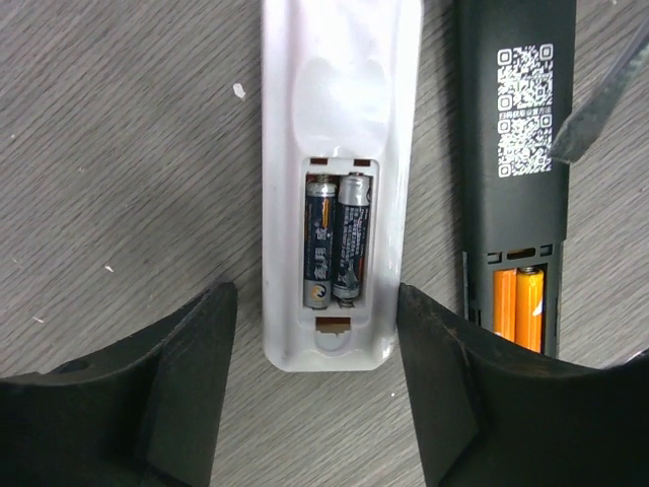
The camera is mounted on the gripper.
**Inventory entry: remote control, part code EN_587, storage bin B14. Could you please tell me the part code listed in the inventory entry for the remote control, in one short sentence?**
The part code listed is EN_587.

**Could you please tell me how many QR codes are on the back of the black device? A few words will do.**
Two QR codes

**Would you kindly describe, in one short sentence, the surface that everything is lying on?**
Everything is lying on a grey surface with a wood-grain look.

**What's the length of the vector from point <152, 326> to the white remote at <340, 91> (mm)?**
about 85 mm

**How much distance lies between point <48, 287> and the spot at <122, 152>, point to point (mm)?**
about 58 mm

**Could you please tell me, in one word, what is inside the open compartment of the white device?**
Batteries

